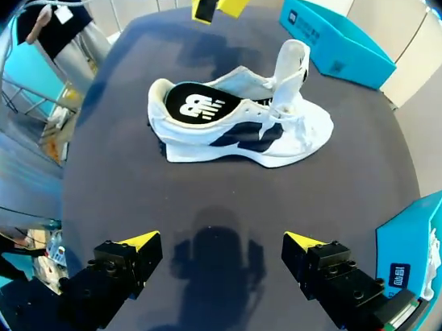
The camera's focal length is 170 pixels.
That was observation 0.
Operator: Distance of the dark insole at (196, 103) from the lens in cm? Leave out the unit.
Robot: 20.8
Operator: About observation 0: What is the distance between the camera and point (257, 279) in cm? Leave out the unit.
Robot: 20.5
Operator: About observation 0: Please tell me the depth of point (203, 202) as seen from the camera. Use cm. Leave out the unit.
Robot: 24.4
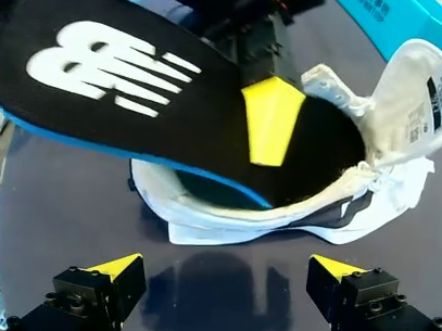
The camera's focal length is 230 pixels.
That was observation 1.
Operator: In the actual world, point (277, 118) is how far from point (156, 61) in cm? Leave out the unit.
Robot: 5.6
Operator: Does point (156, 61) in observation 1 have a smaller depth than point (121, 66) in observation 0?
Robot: yes
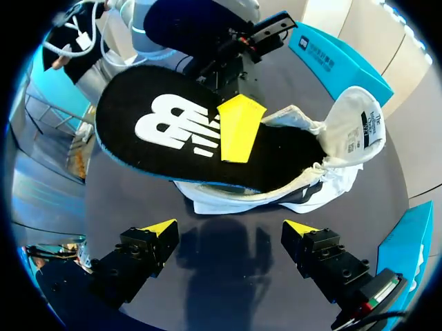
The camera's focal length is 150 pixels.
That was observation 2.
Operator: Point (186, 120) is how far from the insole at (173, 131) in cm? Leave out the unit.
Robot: 1.0
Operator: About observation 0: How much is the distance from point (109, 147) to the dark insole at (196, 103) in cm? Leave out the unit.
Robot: 19.7
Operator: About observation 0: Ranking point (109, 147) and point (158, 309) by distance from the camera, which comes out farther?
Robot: point (109, 147)
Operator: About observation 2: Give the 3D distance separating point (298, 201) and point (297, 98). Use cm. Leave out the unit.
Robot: 25.3
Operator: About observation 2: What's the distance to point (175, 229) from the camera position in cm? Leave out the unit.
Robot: 10.2
